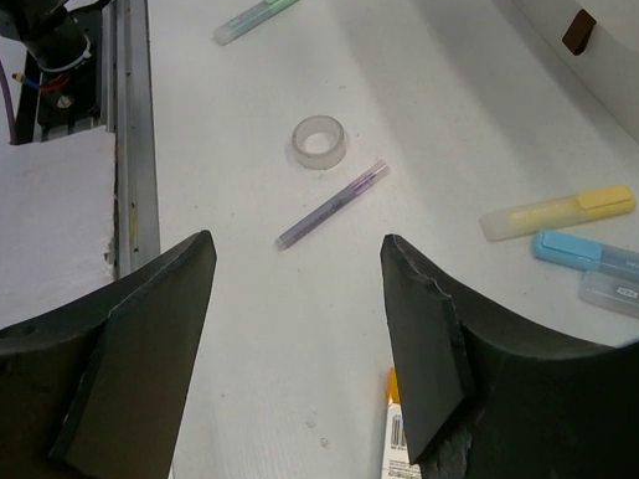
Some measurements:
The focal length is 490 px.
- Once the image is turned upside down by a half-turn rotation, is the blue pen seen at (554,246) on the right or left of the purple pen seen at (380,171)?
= left
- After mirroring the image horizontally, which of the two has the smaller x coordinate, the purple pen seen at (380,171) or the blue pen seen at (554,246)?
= the blue pen
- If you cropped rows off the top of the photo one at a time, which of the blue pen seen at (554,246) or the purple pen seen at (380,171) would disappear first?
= the purple pen
